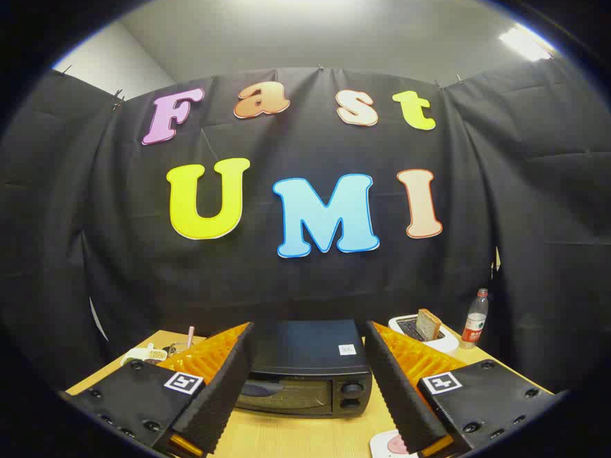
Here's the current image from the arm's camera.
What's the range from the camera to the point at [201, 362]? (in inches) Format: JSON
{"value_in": 3.2}
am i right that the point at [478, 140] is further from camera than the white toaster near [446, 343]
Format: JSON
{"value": true}
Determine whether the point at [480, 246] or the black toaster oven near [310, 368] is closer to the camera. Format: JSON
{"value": "black toaster oven near [310, 368]"}
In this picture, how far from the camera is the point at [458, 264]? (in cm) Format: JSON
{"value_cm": 75.2}
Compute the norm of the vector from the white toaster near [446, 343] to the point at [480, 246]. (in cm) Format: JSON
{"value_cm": 65.9}
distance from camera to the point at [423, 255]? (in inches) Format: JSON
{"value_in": 30.6}
